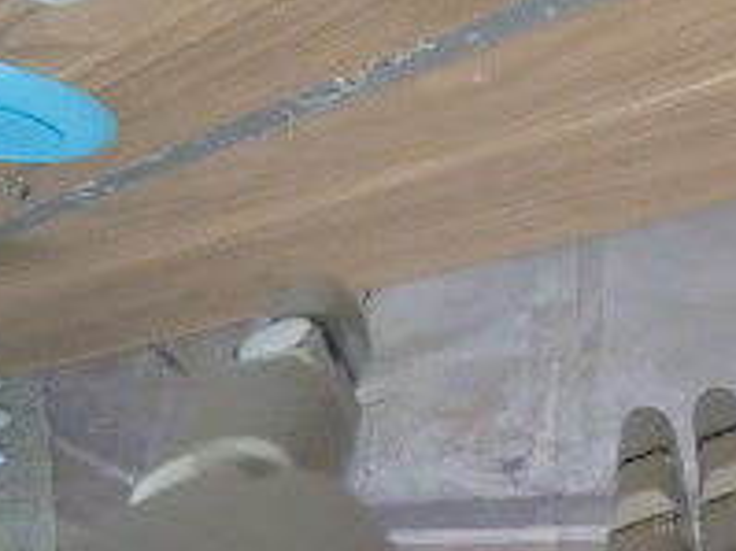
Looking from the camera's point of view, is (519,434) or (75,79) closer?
(75,79)

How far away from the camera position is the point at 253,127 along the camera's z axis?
46.2cm

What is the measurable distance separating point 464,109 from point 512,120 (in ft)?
0.090

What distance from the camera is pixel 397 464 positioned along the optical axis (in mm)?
702

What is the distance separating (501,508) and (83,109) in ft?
1.177

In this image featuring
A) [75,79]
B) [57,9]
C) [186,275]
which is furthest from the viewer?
[186,275]

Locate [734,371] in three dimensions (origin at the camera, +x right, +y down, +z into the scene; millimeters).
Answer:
(240, 57, 503)

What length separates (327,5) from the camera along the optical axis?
1.157 feet

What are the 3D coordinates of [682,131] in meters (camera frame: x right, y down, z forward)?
(0.173, -0.076, 0.435)

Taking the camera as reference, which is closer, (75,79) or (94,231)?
(75,79)

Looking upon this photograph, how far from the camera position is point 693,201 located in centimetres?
53.4

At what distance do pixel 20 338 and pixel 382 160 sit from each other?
555mm

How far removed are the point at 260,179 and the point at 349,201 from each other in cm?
5.8

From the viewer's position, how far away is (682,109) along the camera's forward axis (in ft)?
1.347

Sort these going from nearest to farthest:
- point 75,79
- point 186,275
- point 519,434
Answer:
1. point 75,79
2. point 519,434
3. point 186,275

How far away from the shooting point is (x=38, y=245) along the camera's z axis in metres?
0.657

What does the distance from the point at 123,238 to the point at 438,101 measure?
0.291 m

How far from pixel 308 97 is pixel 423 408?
12.90 inches

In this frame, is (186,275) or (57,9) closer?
(57,9)

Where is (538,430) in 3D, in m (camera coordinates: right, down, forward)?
(0.128, 0.106, 0.606)

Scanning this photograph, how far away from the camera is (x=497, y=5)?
0.341m

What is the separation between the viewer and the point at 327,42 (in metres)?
0.379

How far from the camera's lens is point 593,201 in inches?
21.40
